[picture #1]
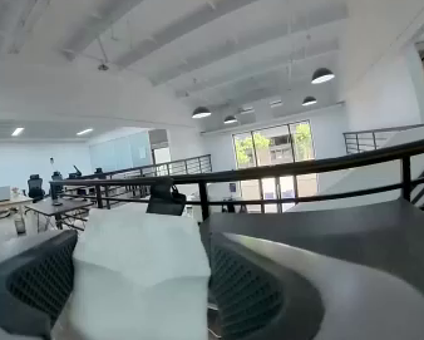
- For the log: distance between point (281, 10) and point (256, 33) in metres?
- approximately 0.93 m
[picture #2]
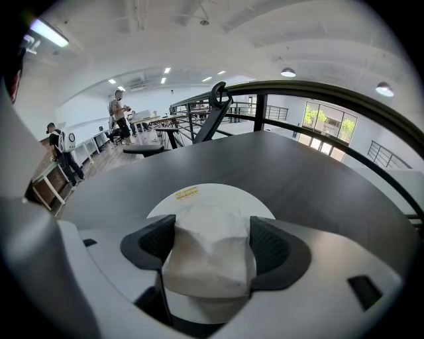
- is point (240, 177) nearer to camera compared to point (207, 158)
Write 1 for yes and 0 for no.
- 1
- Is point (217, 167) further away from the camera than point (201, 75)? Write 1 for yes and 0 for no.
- 0
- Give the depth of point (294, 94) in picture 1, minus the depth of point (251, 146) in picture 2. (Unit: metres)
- 6.87 m
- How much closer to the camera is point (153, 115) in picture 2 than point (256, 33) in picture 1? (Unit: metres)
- 1.06 m
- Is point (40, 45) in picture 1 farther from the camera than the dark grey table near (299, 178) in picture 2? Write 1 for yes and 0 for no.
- 1
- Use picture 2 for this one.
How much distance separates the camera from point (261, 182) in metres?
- approximately 0.18 m
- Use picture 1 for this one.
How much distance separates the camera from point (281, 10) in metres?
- approximately 3.40 m
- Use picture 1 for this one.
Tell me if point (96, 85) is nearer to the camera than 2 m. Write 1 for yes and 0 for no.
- 0
